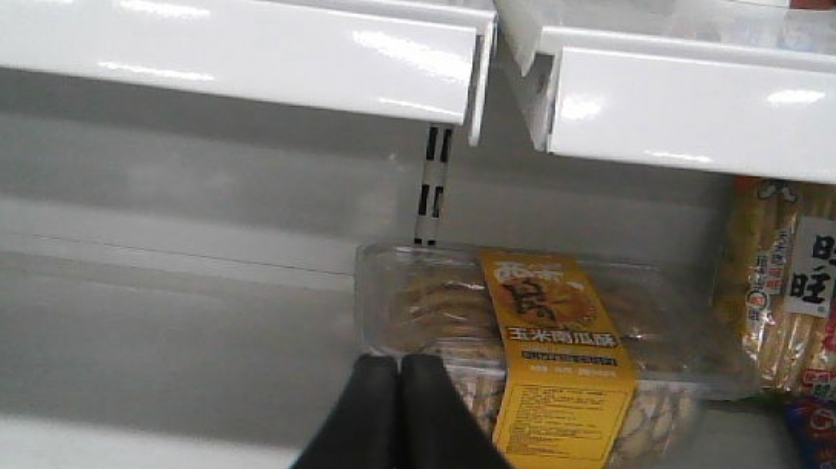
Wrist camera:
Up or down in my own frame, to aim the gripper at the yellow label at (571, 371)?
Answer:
It's down in the gripper's frame.
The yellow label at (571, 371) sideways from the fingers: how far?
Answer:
It's 9.8 centimeters to the right.
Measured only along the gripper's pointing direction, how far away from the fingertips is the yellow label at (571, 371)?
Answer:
That'd be 26.3 centimeters.
